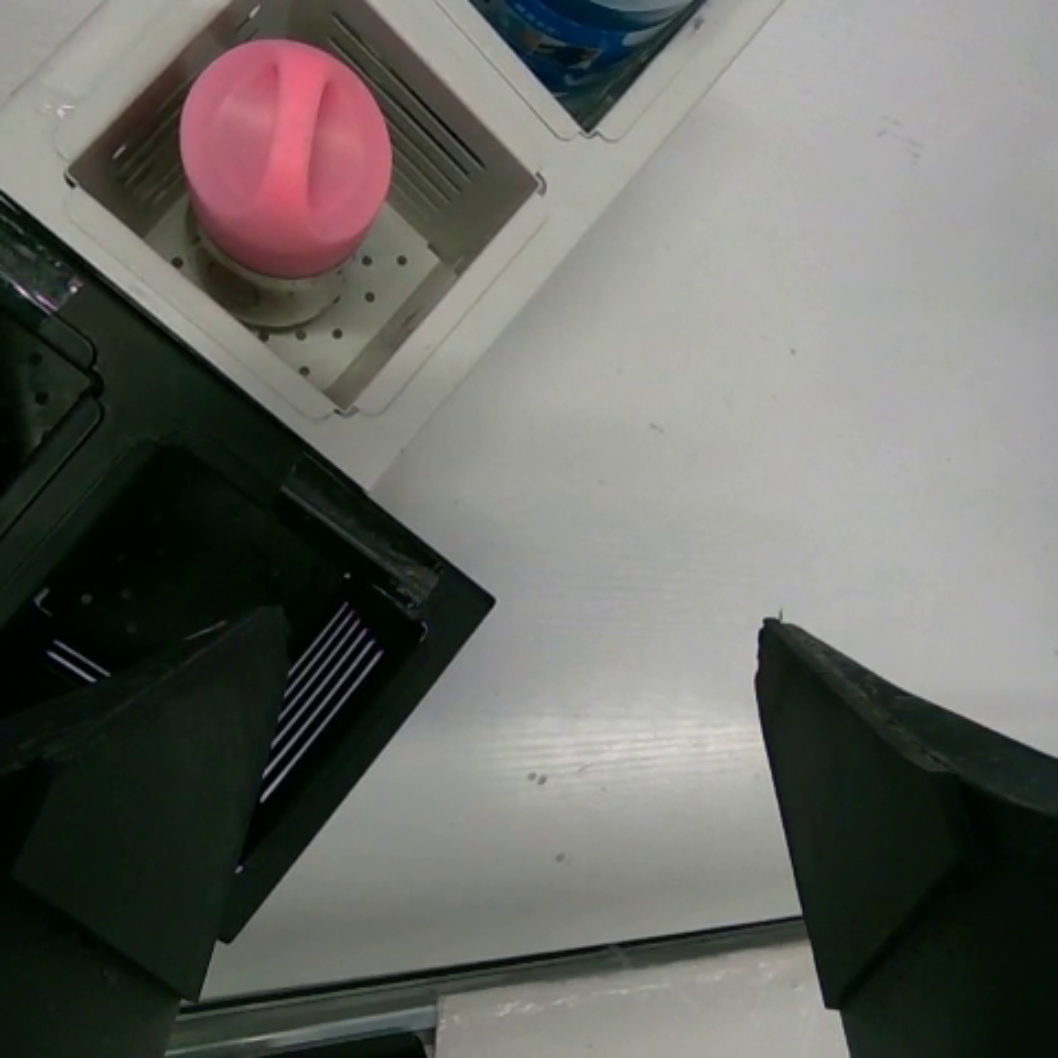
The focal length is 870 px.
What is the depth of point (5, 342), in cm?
25.7
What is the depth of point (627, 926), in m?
0.404
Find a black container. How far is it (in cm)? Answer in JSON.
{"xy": [177, 585], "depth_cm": 29.3}
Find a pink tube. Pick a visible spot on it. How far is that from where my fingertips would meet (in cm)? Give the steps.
Where the fingertips would meet: pixel (515, 634), depth ≈ 14.9 cm
Pink tube: pixel (285, 155), depth ≈ 16.4 cm
Forward = object depth - fingertip depth = 16.4 - 14.9 = 1.5 cm
Right of the fingertips ≈ -4.5 cm
Down from the fingertips ≈ -8.9 cm
Straight-line distance = sqrt(forward^2 + right^2 + down^2) = sqrt(1.5^2 + (-4.5)^2 + (-8.9)^2) = 10.1 cm
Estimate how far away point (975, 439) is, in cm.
43.8
